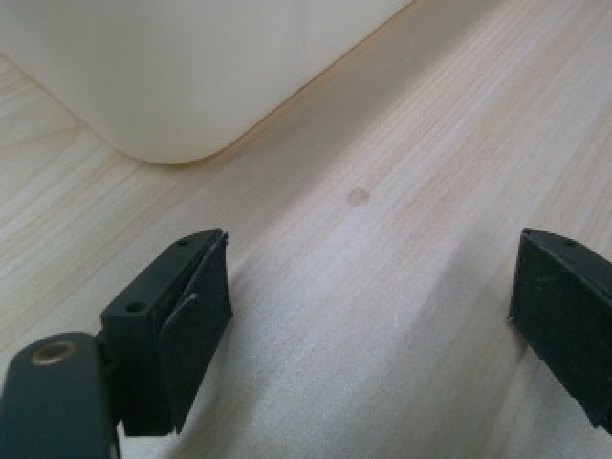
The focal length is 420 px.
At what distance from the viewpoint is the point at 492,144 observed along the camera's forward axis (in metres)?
0.129

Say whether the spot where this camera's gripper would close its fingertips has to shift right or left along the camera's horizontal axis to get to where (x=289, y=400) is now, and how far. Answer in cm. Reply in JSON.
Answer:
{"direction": "left", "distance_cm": 2.0}

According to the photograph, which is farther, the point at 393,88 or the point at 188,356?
the point at 393,88

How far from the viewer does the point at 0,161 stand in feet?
0.432

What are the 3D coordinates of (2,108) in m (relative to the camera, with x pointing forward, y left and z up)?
(0.142, 0.100, 0.040)

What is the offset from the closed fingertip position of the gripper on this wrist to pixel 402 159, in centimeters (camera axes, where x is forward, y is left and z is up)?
(1.4, -1.3, 2.9)

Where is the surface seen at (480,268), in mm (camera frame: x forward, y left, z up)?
(109, -47, -11)

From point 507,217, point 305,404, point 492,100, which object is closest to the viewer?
point 305,404

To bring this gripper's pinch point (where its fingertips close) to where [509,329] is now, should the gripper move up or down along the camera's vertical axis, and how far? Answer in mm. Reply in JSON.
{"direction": "down", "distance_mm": 18}

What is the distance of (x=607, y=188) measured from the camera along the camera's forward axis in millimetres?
119

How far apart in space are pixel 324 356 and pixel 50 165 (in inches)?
3.97

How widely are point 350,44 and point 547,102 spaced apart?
0.072 metres

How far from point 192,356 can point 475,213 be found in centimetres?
8.6

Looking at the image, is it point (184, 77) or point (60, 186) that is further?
point (60, 186)

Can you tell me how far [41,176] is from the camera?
0.422 feet

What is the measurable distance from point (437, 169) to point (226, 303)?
74 mm

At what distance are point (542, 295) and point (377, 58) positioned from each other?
0.106 m

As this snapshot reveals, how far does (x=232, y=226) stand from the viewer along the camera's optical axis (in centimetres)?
11.8

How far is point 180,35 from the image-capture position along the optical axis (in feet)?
0.303

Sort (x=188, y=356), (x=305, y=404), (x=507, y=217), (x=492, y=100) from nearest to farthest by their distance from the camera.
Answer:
1. (x=188, y=356)
2. (x=305, y=404)
3. (x=507, y=217)
4. (x=492, y=100)

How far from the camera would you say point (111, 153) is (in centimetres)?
13.2

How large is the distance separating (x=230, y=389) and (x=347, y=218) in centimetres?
5.4

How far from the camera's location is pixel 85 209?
12.3 centimetres

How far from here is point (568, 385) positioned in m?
0.069

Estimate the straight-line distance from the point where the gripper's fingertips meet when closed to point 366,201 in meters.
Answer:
0.017

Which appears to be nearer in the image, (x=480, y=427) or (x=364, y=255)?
(x=480, y=427)

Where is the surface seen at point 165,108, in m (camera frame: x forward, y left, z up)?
(0.107, 0.035, 0.031)
